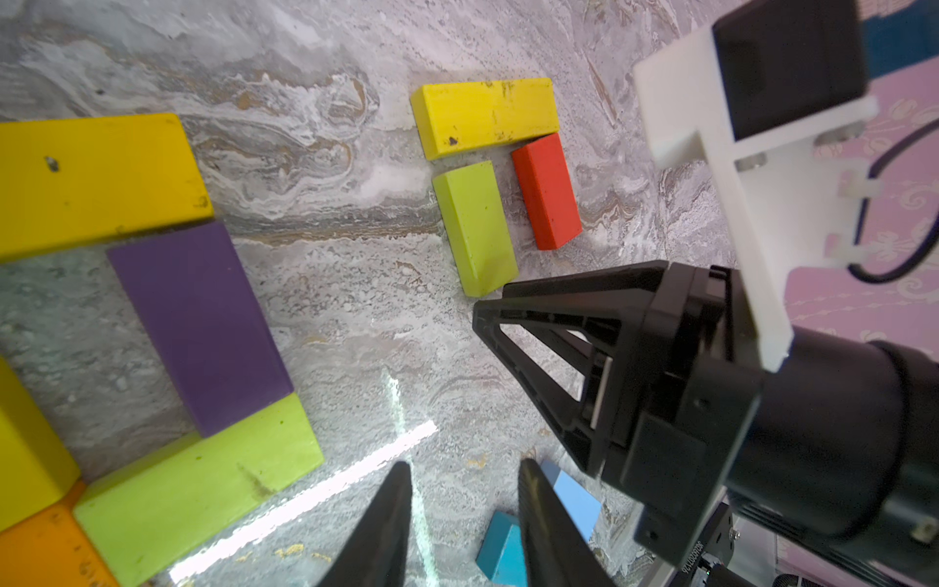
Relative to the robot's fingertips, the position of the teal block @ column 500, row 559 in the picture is lower.
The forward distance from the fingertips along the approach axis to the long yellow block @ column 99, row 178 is 3.2 cm.
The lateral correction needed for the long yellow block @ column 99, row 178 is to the left.
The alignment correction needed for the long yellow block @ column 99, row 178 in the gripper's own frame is 10.1 cm to the left and 7.3 cm up.
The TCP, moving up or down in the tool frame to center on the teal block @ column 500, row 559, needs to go 12.1 cm down.
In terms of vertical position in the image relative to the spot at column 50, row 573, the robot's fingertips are further up.
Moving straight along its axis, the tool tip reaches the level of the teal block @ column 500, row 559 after 3.8 cm.
